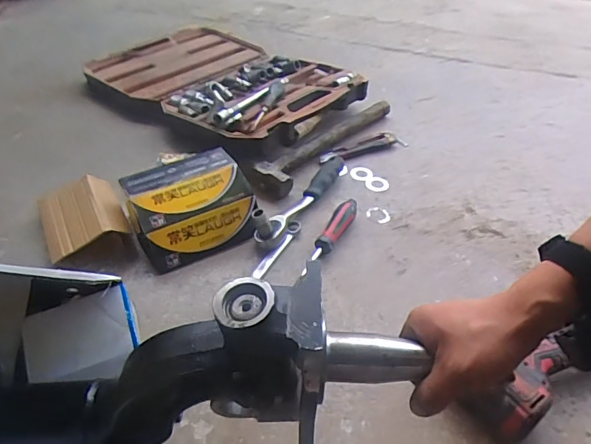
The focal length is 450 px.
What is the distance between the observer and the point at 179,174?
0.696m

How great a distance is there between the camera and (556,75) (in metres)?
1.195

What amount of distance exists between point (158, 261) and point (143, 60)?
2.008 feet

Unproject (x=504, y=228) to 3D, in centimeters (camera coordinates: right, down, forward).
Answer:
(34.2, 1.1, 73.8)

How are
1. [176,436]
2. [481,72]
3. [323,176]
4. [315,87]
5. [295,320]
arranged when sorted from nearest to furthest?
1. [295,320]
2. [176,436]
3. [323,176]
4. [315,87]
5. [481,72]

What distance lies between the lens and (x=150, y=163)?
0.838 meters

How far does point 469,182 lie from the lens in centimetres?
82.2

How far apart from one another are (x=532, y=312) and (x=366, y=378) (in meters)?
0.133

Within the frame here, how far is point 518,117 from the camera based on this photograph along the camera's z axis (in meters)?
1.031

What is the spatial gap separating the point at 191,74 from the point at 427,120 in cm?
53.7

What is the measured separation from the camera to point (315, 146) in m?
0.849

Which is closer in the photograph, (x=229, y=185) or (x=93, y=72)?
(x=229, y=185)

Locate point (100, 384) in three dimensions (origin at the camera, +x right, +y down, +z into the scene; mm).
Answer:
(-183, 152, 422)

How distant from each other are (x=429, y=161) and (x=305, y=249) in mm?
344

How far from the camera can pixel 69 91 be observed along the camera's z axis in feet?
3.214

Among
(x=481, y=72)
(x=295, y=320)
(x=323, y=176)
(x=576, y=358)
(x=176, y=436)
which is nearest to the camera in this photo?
(x=295, y=320)

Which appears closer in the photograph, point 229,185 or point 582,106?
point 229,185

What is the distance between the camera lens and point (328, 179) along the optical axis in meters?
0.772

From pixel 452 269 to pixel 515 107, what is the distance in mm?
598

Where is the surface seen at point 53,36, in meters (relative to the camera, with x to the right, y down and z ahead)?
(-0.741, -0.568, 1.382)

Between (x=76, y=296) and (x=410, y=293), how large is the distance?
42.6 centimetres

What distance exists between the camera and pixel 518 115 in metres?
1.036

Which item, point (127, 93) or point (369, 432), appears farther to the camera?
point (127, 93)
